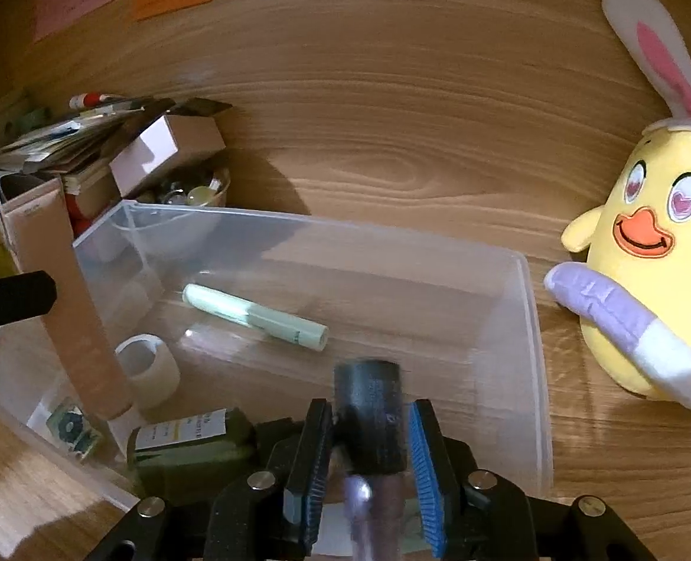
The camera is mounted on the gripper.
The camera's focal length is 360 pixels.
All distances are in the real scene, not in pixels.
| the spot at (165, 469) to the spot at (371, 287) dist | 144 millimetres. |
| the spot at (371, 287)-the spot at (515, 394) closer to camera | The spot at (515, 394). |
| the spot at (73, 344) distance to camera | 131 millimetres. |
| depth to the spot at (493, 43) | 201 millimetres. |
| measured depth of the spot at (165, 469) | 116 millimetres. |
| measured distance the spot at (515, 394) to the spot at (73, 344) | 195 millimetres. |
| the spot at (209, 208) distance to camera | 204 millimetres. |
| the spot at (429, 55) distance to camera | 221 millimetres. |
